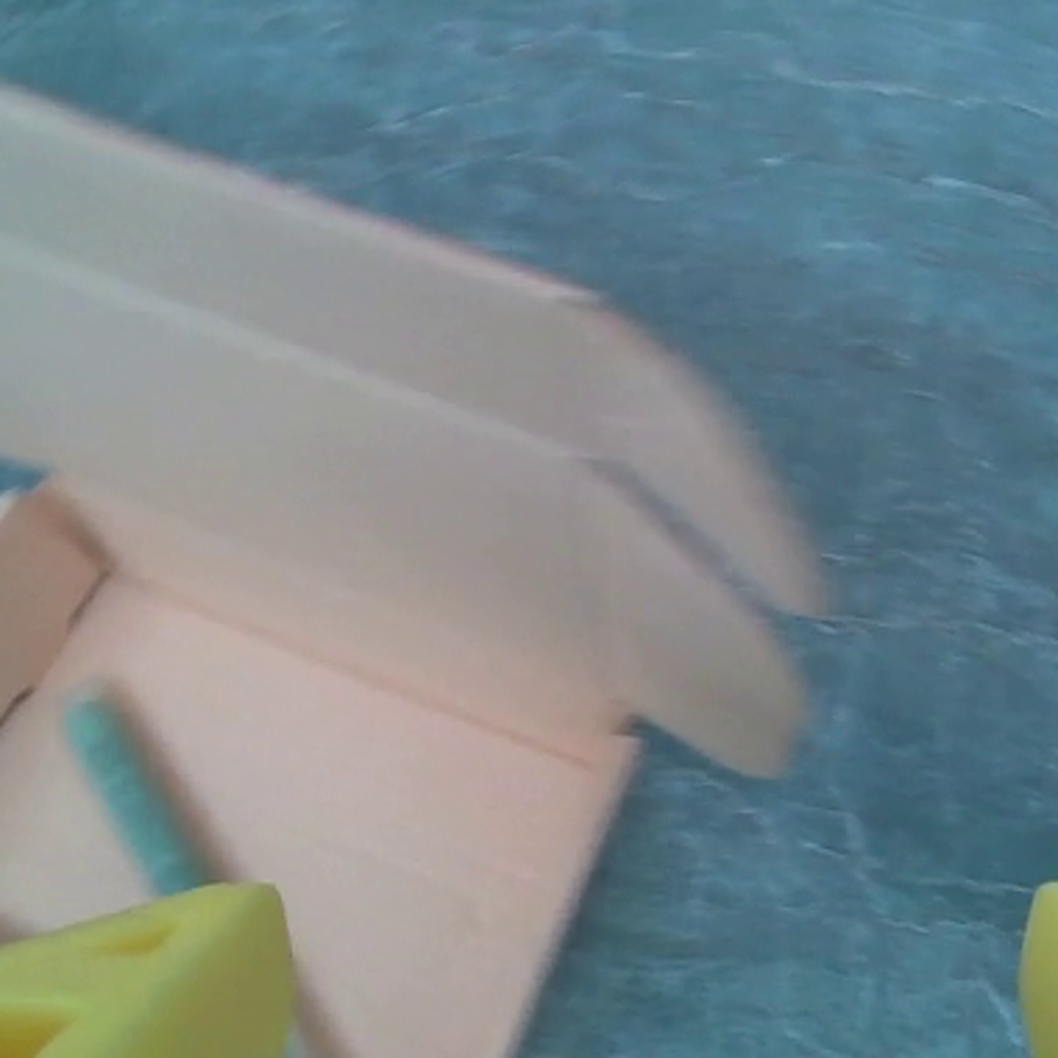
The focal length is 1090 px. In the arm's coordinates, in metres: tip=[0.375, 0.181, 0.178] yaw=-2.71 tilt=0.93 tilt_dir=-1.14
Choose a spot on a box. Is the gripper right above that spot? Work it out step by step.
Box: at (304, 569)
Going straight down, the gripper lands at: (662, 1027)
Error right in the image ~ -0.075 m
Error up in the image ~ 0.088 m
Image right, in the arm's axes = (cos(yaw), sin(yaw)) = (cos(-2.71), sin(-2.71)) = (-0.908, -0.418)
Image up, in the arm's axes = (-sin(yaw), cos(yaw)) = (0.418, -0.908)
Move = error right * image right + error up * image up = -0.075 * (-0.908, -0.418) + 0.088 * (0.418, -0.908) = (0.105, -0.049) m
Goal = tip + move = (0.375, 0.181) + (0.105, -0.049) = (0.480, 0.132) m
Distance to move = sqrt(0.105**2 + (-0.049)**2) = 0.116 m
Lined up (within 0.02 m)? 0.116 >= 0.02, so no
